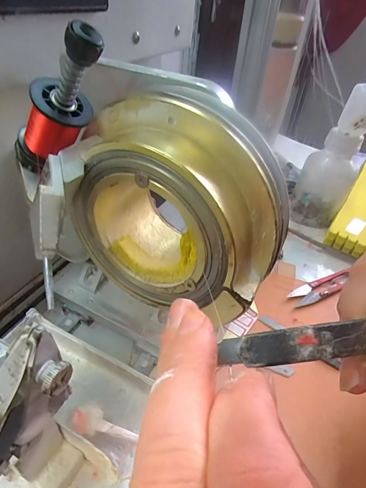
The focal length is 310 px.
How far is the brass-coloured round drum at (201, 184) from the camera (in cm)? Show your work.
Edges: (214, 99), (216, 324)
Actual size ≈ 11.1 cm
Apparent size = √((216 − 214)² + (324 − 99)²) = 225 px
Depth = focal length × actual size ÷ apparent size = 310 × 11.1 ÷ 225 = 15.3 cm
